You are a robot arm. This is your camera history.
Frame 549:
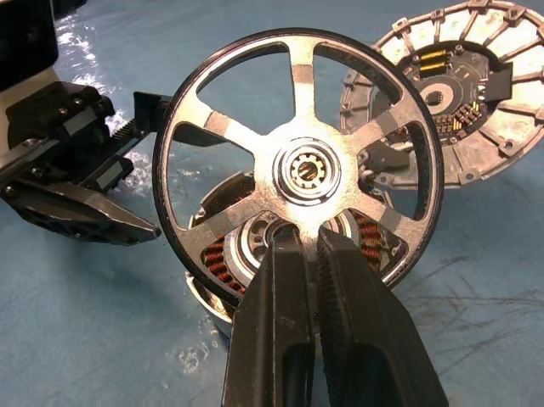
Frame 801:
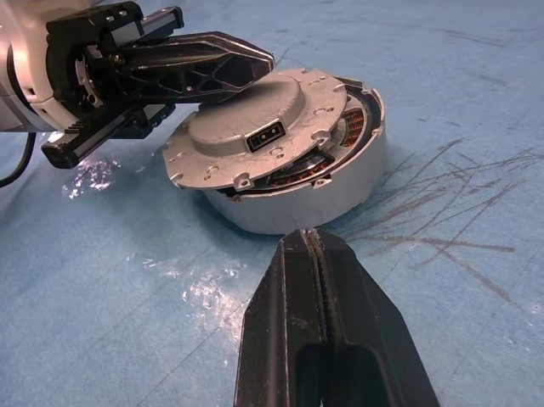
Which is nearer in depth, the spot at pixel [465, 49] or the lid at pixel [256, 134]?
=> lid at pixel [256, 134]
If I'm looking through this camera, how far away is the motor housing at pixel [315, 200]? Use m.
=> 0.132
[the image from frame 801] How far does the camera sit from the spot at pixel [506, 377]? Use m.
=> 0.102
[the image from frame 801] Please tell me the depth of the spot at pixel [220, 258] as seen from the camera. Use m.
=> 0.164
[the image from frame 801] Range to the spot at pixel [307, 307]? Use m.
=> 0.064
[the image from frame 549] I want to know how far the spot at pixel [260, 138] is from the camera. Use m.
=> 0.100
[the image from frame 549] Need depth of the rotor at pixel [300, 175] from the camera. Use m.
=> 0.100
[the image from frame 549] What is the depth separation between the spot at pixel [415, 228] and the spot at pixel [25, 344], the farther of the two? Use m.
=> 0.073
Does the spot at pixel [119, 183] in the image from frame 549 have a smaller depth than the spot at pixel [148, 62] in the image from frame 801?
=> No.
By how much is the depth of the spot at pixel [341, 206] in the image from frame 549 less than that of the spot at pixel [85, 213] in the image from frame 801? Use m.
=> 0.119
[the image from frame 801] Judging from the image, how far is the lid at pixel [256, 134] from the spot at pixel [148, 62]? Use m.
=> 0.065
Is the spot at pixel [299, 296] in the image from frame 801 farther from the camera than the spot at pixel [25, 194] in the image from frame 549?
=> No.
